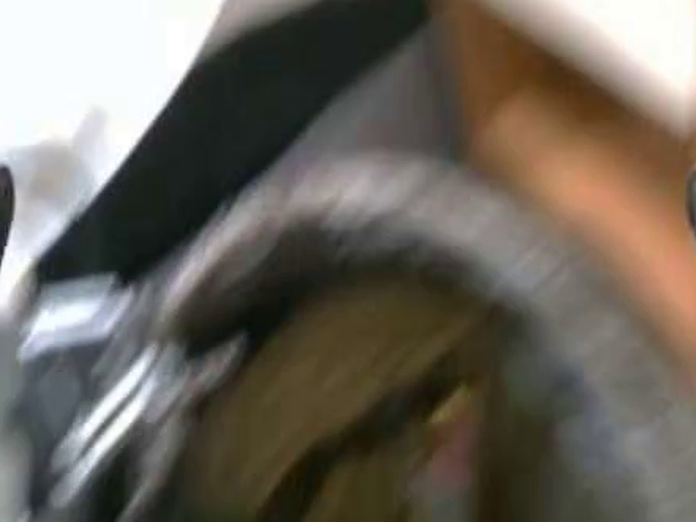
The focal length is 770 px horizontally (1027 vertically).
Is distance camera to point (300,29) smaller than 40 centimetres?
nope
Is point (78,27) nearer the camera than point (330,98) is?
yep
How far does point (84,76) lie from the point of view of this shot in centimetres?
61.6
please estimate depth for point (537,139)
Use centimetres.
98.5
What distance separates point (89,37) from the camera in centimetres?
60.6
